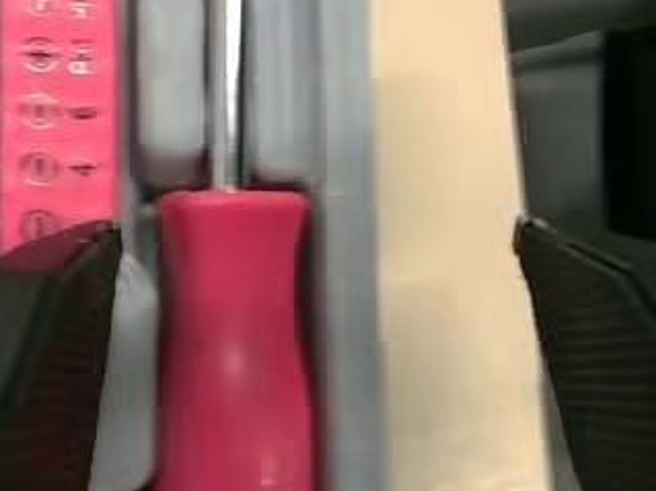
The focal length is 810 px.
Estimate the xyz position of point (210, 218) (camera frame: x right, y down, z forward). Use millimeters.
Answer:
(-17, -4, 112)

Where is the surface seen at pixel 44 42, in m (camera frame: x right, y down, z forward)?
(-0.040, -0.029, 0.110)

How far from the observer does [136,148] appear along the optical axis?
117 millimetres

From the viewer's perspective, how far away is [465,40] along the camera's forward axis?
0.148 meters

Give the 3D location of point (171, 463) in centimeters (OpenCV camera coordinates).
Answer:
(-2.2, 3.0, 11.3)

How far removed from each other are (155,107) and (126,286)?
26mm

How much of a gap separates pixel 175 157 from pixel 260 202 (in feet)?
0.050

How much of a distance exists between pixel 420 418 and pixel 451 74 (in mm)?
60

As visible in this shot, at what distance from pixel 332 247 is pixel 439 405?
0.137ft

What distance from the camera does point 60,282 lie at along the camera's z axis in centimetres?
8.5

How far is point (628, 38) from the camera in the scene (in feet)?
0.956

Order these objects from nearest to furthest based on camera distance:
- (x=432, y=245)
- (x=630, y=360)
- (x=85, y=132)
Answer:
(x=630, y=360) < (x=85, y=132) < (x=432, y=245)

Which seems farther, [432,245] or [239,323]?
[432,245]

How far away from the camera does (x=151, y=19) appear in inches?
4.62

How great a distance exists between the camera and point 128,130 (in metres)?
0.117

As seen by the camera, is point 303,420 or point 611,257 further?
point 303,420

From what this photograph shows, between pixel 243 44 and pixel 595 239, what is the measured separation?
0.060 m

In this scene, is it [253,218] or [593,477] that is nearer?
[593,477]

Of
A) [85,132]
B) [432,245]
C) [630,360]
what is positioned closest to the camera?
[630,360]

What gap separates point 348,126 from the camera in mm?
120

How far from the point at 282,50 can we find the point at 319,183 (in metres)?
0.022

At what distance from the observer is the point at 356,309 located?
119 millimetres

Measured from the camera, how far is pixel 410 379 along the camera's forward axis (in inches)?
5.61
